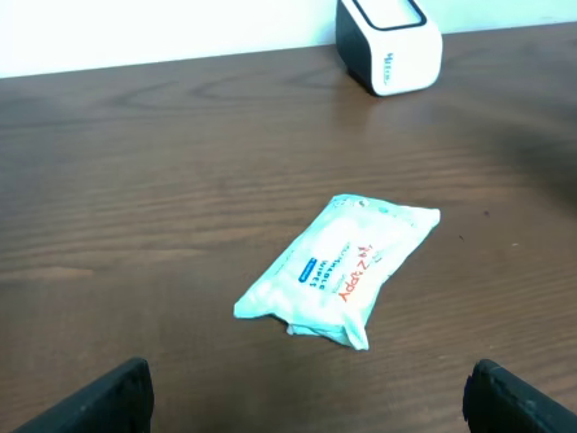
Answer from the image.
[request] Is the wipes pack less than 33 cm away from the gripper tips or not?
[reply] yes
